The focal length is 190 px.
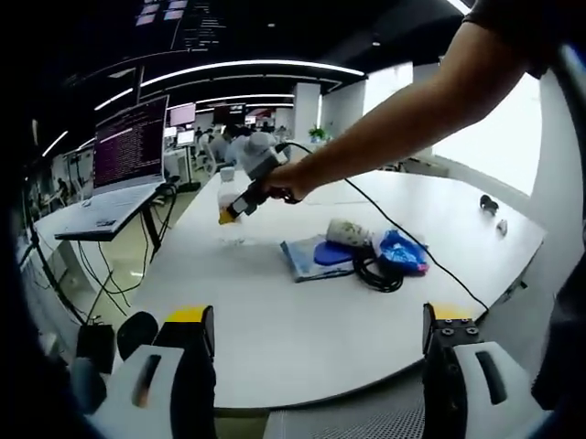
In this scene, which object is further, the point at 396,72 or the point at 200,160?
the point at 200,160

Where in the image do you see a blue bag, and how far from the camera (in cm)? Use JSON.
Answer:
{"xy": [401, 252], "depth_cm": 37.7}

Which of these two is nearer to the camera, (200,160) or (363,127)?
(363,127)

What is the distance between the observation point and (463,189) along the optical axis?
1.25 metres

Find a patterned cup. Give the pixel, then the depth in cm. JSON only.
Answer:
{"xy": [348, 232], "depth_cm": 40.1}

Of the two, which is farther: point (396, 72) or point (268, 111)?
point (268, 111)

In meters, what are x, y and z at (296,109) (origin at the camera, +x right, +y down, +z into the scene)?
(-0.466, -3.473, 5.026)

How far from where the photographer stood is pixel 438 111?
0.617 feet

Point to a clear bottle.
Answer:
(228, 197)

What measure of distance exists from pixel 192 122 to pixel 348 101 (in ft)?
13.72

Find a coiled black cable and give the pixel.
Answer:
[374,277]

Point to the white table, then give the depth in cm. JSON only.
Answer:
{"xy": [274, 320], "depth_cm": 26.4}

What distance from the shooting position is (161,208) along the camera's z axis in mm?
2289

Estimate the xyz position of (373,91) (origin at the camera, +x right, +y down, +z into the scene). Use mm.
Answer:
(1446, -3183, 3605)

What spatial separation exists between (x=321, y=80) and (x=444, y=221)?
19.435 feet

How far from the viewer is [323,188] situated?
844mm

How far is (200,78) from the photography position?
3.39 meters

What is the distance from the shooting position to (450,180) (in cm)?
149.5

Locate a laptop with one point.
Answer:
[119, 165]

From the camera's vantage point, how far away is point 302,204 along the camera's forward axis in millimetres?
666

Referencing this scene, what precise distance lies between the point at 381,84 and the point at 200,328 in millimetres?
4808

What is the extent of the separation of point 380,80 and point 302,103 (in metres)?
2.54

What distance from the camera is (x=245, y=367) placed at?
18.9cm
